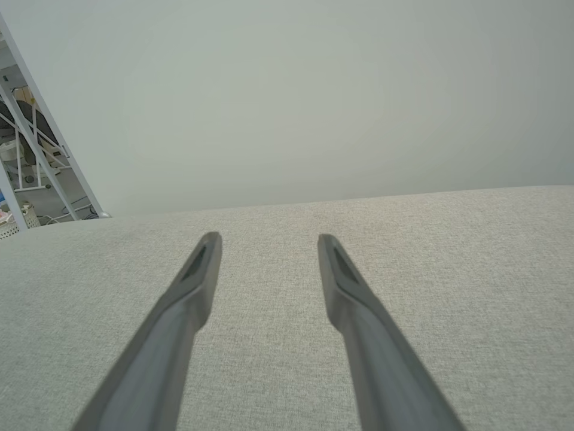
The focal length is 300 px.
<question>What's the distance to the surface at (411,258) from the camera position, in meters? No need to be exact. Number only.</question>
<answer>0.30</answer>
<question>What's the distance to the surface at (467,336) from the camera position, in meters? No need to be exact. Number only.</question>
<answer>0.22</answer>
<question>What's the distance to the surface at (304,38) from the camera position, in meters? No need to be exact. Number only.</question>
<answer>0.51</answer>
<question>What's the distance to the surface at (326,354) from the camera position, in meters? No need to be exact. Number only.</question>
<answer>0.22</answer>
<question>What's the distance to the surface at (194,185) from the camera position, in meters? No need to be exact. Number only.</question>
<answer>0.72</answer>
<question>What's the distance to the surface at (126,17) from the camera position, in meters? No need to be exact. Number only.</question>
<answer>0.52</answer>
